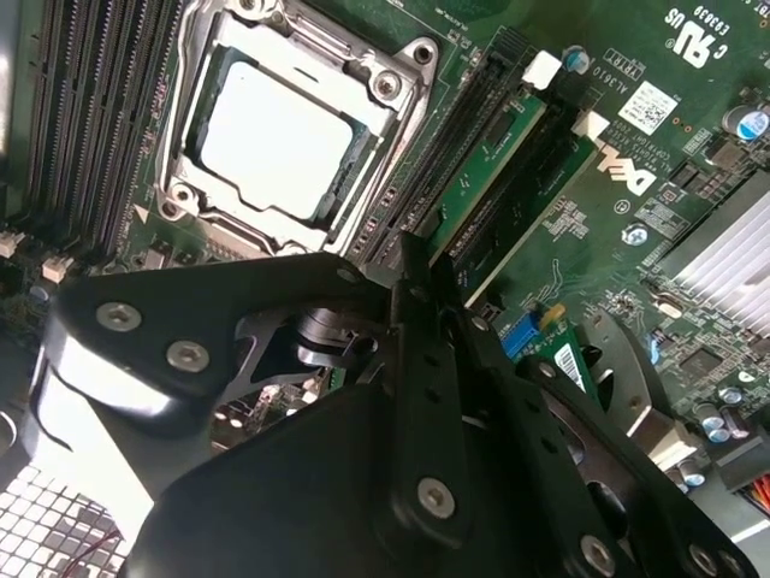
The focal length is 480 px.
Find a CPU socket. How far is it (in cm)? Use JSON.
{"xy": [295, 117], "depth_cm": 15.1}
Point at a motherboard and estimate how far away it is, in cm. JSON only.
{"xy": [573, 147], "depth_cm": 13.3}
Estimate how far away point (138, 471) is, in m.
0.067
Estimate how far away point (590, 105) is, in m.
0.145
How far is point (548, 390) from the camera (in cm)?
11.4
